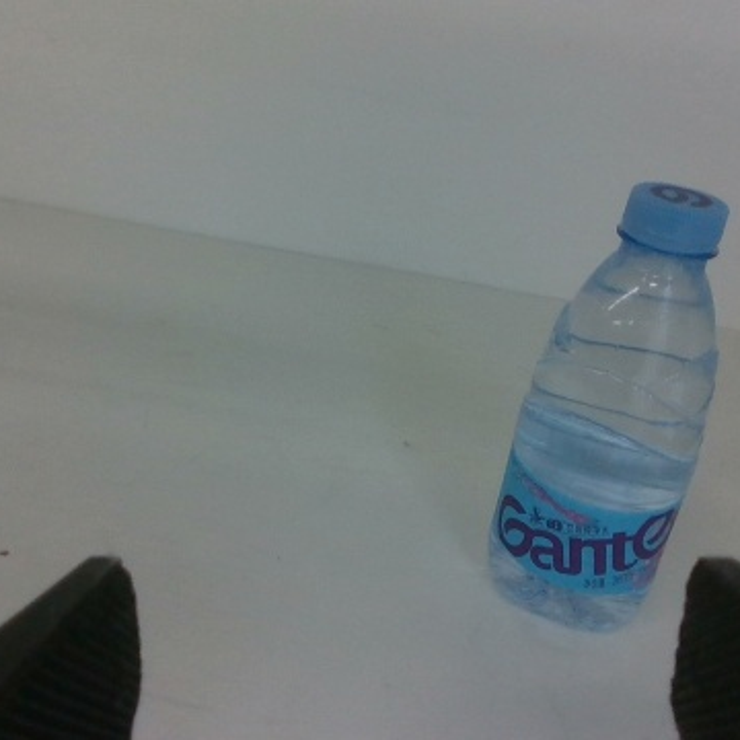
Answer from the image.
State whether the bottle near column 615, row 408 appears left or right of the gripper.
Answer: right
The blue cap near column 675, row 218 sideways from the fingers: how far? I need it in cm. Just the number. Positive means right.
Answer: 9
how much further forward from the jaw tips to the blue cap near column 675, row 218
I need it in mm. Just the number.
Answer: 188
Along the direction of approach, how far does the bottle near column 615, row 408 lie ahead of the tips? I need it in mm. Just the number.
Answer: 190
